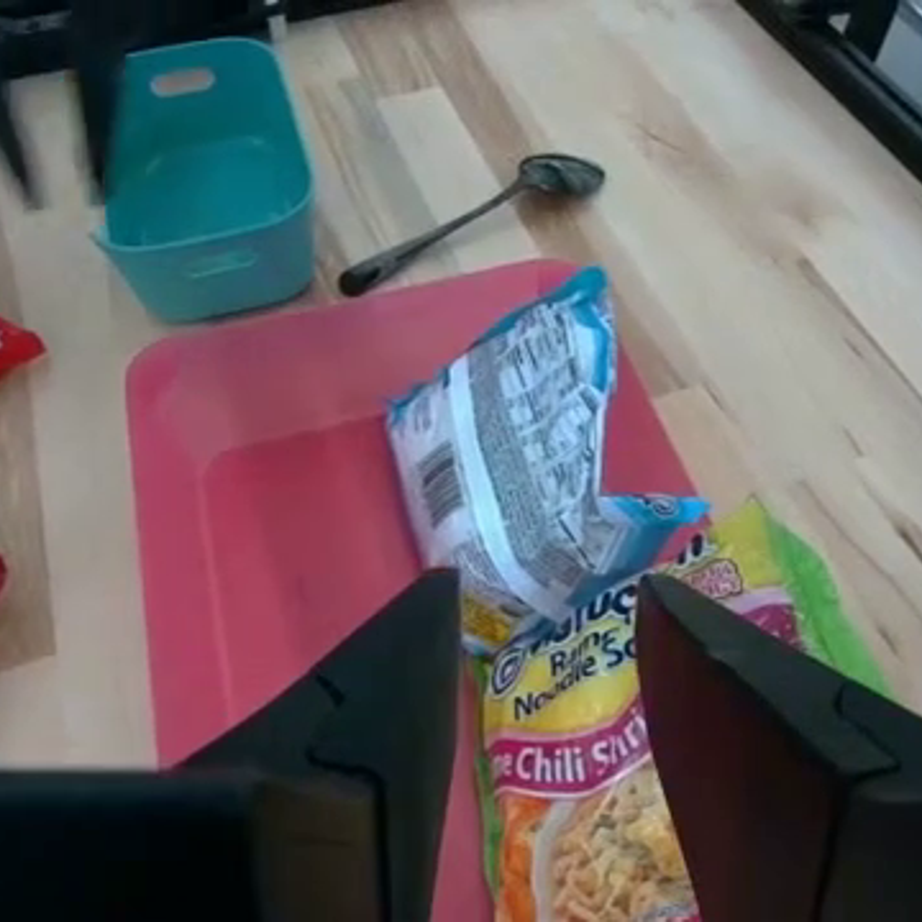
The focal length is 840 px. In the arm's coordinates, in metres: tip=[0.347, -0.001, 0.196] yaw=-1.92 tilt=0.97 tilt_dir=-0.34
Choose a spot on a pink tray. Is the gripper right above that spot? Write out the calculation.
Pink tray: pixel (277, 549)
Where the gripper would land: (515, 852)
Offset right in the picture: about -0.095 m
Offset up in the picture: about 0.123 m
Picture right, in the arm's axes = (cos(yaw), sin(yaw)) = (cos(-1.92), sin(-1.92)) = (-0.342, -0.940)
Picture up, in the arm's axes = (-sin(yaw), cos(yaw)) = (0.940, -0.342)
Move = offset right * picture right + offset up * picture up = -0.095 * (-0.342, -0.940) + 0.123 * (0.940, -0.342) = (0.148, 0.047) m
Target = tip + move = (0.347, -0.001) + (0.148, 0.047) = (0.495, 0.046) m
Length of the move = sqrt(0.148^2 + 0.047^2) = 0.155 m
Lined up (within 0.02 m)? 0.155 >= 0.02, so no
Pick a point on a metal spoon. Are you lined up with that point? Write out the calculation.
Metal spoon: pixel (557, 175)
Where the gripper would land: (515, 852)
Offset right in the picture: about 0.032 m
Offset up in the picture: about 0.352 m
Picture right, in the arm's axes = (cos(yaw), sin(yaw)) = (cos(-1.92), sin(-1.92)) = (-0.342, -0.940)
Picture up, in the arm's axes = (-sin(yaw), cos(yaw)) = (0.940, -0.342)
Move = offset right * picture right + offset up * picture up = 0.032 * (-0.342, -0.940) + 0.352 * (0.940, -0.342) = (0.320, -0.150) m
Target = tip + move = (0.347, -0.001) + (0.320, -0.150) = (0.667, -0.151) m
Length of the move = sqrt(0.320^2 + (-0.150)^2) = 0.353 m
Lined up (within 0.02 m)? 0.353 >= 0.02, so no
